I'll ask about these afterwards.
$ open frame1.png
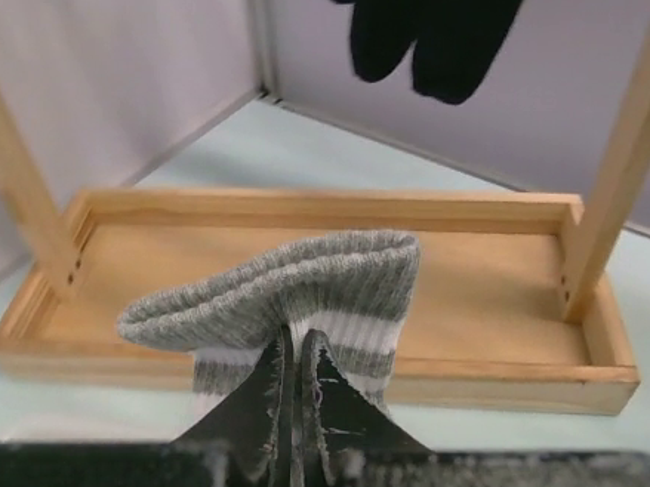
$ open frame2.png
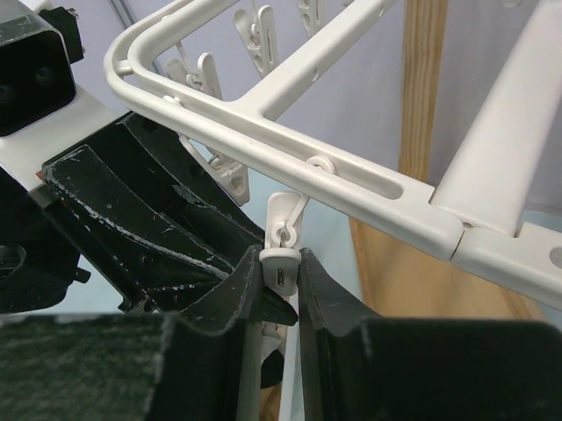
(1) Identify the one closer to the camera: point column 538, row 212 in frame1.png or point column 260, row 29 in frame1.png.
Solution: point column 538, row 212 in frame1.png
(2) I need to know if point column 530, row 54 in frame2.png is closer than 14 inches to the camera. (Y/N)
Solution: Y
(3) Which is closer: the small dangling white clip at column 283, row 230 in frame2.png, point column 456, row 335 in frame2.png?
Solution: Point column 456, row 335 in frame2.png sits closer.
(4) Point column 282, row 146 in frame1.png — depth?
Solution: 31.9 inches.
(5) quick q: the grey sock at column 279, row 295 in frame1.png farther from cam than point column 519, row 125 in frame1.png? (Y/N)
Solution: N
